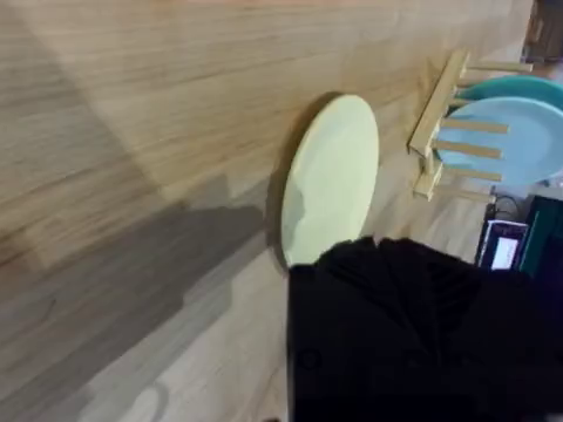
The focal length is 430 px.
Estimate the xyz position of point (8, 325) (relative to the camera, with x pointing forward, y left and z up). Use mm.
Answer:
(119, 76, -32)

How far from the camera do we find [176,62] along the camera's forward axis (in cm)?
14.5

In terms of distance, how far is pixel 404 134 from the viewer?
0.36 meters

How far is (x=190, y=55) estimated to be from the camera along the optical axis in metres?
0.15

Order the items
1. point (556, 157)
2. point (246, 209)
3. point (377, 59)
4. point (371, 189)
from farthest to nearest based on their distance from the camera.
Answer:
point (556, 157)
point (371, 189)
point (377, 59)
point (246, 209)

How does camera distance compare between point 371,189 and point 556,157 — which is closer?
point 371,189

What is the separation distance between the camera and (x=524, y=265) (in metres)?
2.29

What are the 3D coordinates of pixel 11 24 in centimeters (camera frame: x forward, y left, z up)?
(10.2, 6.5, 4.5)

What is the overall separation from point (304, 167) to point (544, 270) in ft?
8.09

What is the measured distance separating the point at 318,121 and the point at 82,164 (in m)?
0.12

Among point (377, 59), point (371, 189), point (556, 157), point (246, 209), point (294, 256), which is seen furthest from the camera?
point (556, 157)

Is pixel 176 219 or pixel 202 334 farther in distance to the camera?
pixel 202 334

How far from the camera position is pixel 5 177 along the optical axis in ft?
0.36

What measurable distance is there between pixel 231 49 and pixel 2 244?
0.10m

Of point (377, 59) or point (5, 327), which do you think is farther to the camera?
point (377, 59)

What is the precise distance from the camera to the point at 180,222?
0.17 meters

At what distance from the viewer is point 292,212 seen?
22.2 centimetres

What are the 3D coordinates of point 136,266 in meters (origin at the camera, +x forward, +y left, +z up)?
(0.153, 0.052, -0.020)

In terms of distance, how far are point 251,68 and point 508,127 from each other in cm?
27.2

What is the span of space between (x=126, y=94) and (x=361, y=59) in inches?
6.66

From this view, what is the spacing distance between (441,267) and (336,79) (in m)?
0.12

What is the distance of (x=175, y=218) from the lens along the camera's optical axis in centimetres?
16.2

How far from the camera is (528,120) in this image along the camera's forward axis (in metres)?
0.36
